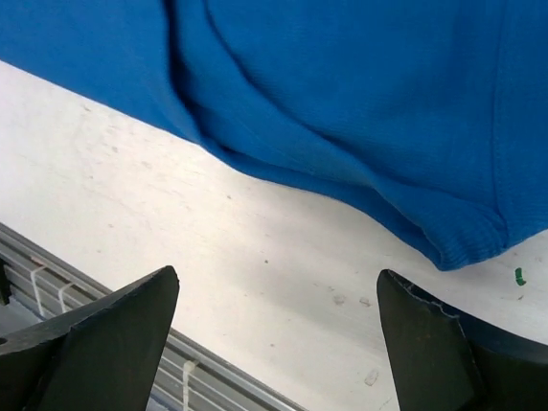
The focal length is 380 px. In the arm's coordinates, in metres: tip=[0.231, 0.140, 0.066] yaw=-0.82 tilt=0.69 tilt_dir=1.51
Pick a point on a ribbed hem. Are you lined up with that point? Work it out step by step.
Ribbed hem: at (544, 33)
Where the gripper would land if lowered vertically: (332, 232)
Gap right in the image ≈ 0.073 m
Gap up in the image ≈ 0.088 m
Image right, in the arm's axes = (cos(yaw), sin(yaw)) = (cos(-0.82), sin(-0.82)) = (0.682, -0.731)
Image up, in the arm's axes = (-sin(yaw), cos(yaw)) = (0.731, 0.682)
Move = gap right × image right + gap up × image up = 0.073 × (0.682, -0.731) + 0.088 × (0.731, 0.682) = (0.114, 0.007) m
Target = tip + move = (0.231, 0.140) + (0.114, 0.007) = (0.345, 0.147) m
Length of the move = √(0.114² + 0.007²) = 0.114 m
Lined up (within 0.02 m)? 0.114 ≥ 0.02, so no
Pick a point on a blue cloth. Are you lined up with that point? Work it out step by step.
Blue cloth: at (422, 112)
Where the gripper would land if lowered vertically: (332, 232)
Gap right in the image ≈ 0.038 m
Gap up in the image ≈ 0.061 m
Image right, in the arm's axes = (cos(yaw), sin(yaw)) = (cos(-0.82), sin(-0.82)) = (0.682, -0.731)
Image up, in the arm's axes = (-sin(yaw), cos(yaw)) = (0.731, 0.682)
Move = gap right × image right + gap up × image up = 0.038 × (0.682, -0.731) + 0.061 × (0.731, 0.682) = (0.071, 0.014) m
Target = tip + move = (0.231, 0.140) + (0.071, 0.014) = (0.302, 0.154) m
Length of the move = √(0.071² + 0.014²) = 0.072 m
Lined up (within 0.02 m)? 0.072 ≥ 0.02, so no
